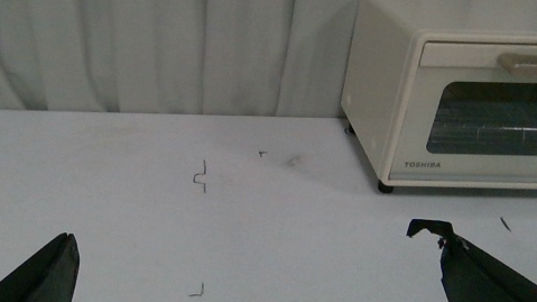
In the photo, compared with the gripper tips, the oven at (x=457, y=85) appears higher.
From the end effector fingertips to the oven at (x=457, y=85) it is 430 millimetres.
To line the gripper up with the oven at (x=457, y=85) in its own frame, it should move 242 millimetres to the right and 106 millimetres down.
